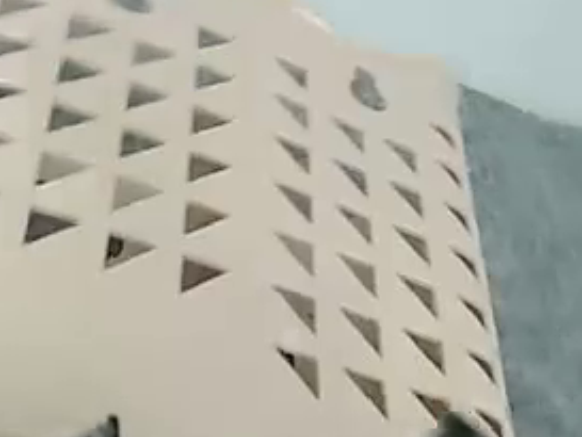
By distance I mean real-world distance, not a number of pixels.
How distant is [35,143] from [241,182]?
0.047 m

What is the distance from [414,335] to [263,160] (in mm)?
54

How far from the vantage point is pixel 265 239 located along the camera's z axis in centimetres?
20.8

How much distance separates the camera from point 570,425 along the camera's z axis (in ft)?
1.059

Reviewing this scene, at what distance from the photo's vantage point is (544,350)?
34.4cm

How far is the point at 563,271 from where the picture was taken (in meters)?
0.386

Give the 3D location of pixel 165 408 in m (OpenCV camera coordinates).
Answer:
(-0.022, 0.033, 0.166)

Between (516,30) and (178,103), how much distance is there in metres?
0.252

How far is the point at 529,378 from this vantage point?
33.0cm

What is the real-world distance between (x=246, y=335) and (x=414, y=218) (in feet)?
0.233

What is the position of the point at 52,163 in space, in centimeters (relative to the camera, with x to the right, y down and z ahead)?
(-5.0, -1.2, 20.0)

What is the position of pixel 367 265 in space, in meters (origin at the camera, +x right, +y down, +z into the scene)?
(0.017, 0.011, 0.220)

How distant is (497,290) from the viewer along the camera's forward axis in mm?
357

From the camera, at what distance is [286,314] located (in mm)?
195

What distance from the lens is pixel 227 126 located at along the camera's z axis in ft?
0.760

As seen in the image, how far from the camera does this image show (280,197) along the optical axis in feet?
0.727

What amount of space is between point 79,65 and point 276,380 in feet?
0.305
